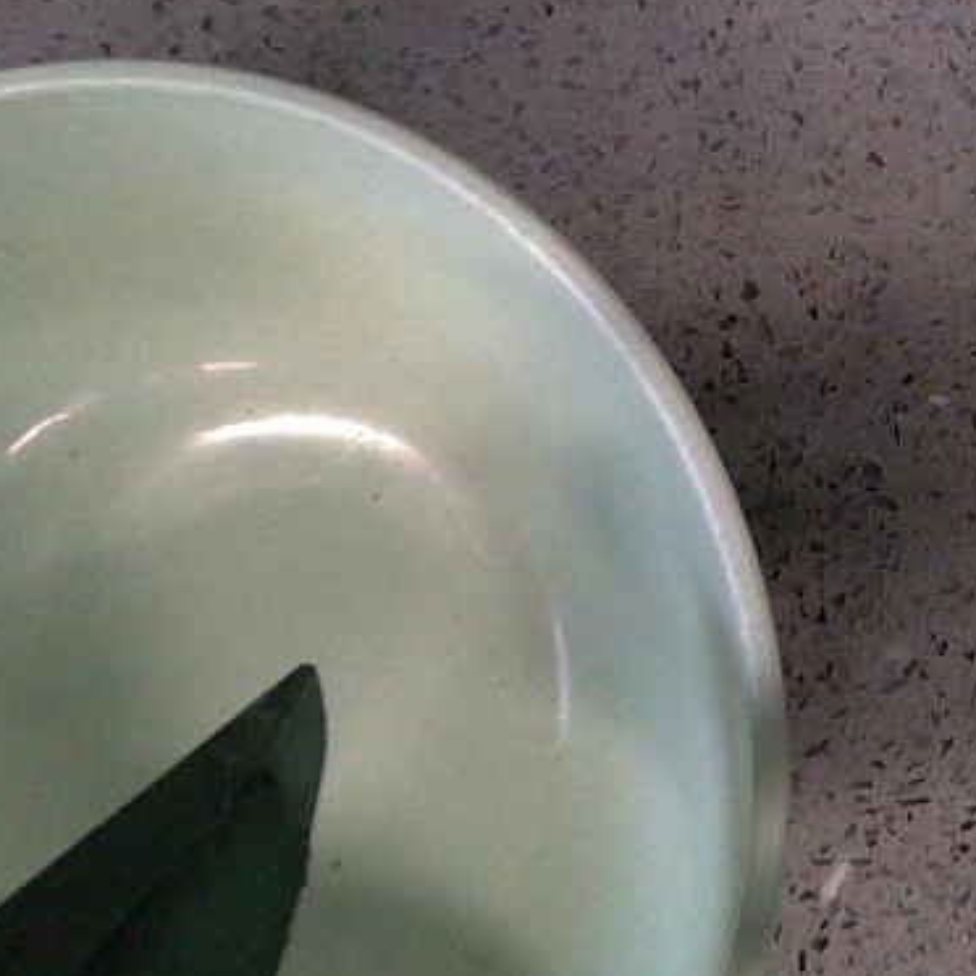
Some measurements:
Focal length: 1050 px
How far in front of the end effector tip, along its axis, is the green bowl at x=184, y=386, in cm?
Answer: 5cm
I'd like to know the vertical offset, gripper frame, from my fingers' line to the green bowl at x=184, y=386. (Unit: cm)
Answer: up 1cm
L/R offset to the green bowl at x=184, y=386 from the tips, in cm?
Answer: left 6cm
